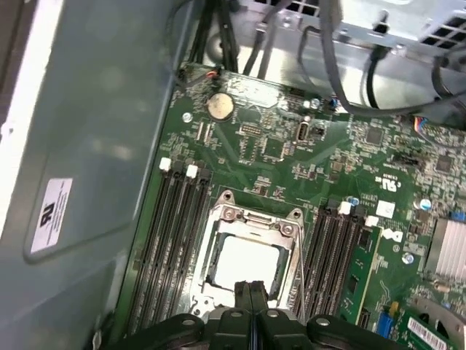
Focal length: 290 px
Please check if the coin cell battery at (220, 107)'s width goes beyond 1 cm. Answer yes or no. Yes.
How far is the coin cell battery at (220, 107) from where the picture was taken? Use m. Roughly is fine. Around 0.22 m.
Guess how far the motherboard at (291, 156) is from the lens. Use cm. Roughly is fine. Around 23 cm.
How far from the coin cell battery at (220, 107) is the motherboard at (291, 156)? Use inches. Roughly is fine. Around 3 in.
